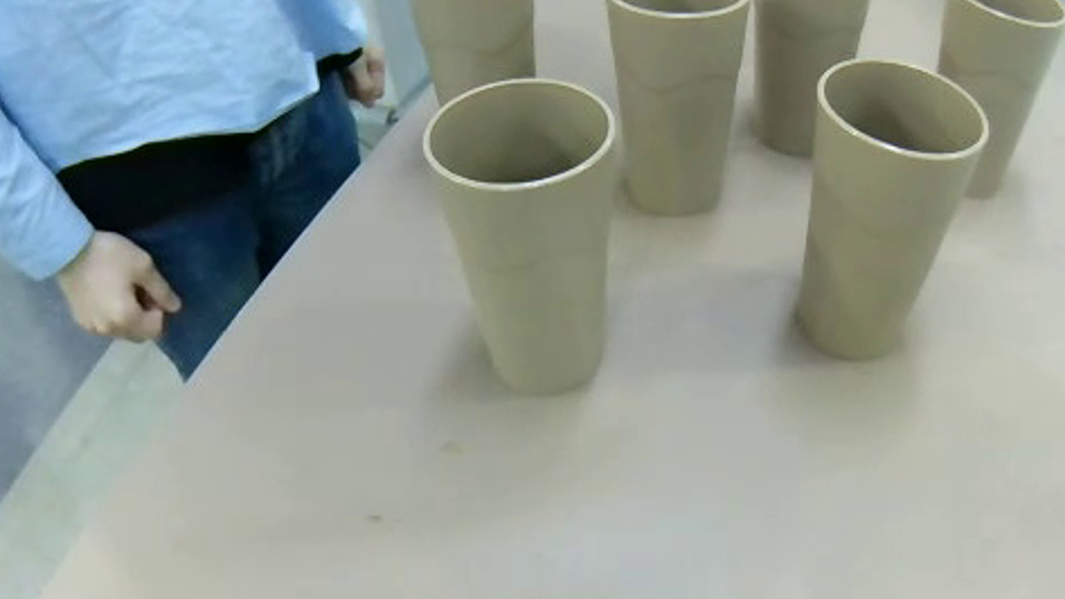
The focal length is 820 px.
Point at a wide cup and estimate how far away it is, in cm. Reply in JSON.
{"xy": [518, 149], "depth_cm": 41.1}
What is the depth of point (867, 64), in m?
0.369
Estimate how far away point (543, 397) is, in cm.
46.6
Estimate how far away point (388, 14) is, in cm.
207.5
